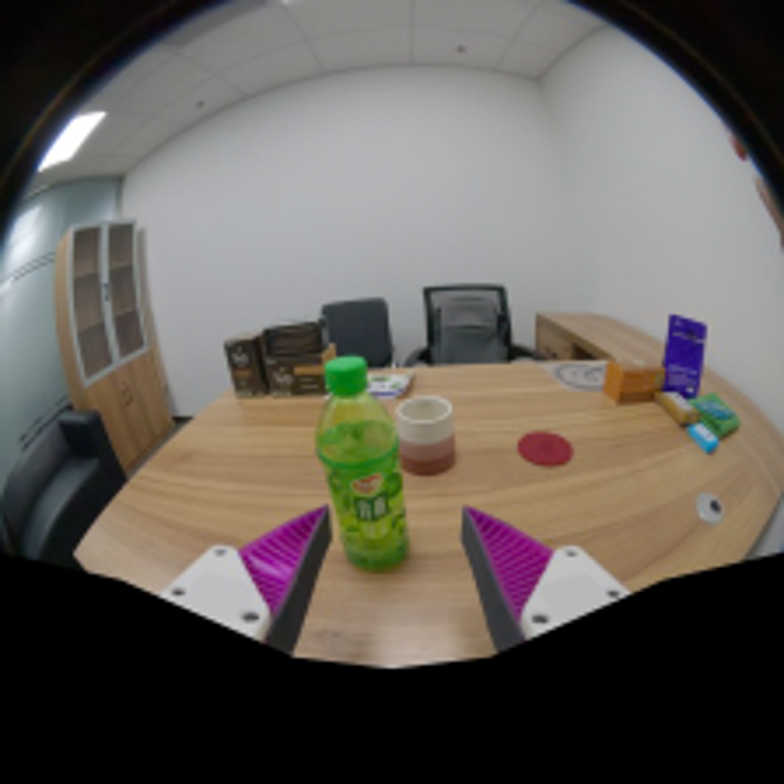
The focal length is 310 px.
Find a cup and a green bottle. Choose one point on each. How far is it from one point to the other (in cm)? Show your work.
Cup: pixel (428, 435), depth ~ 35.2 cm
Green bottle: pixel (362, 467), depth ~ 19.5 cm
Gap across the image ~ 6.1 cm
Depth gap = 35.2 - 19.5 = 15.7 cm
Distance = sqrt(gap across the image**2 + depth gap**2) = sqrt(6.1**2 + 15.7**2) = 16.8 cm
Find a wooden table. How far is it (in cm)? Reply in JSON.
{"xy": [211, 491], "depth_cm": 36.7}
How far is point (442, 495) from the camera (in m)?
0.337
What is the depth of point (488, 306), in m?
1.345
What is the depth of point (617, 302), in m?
1.170
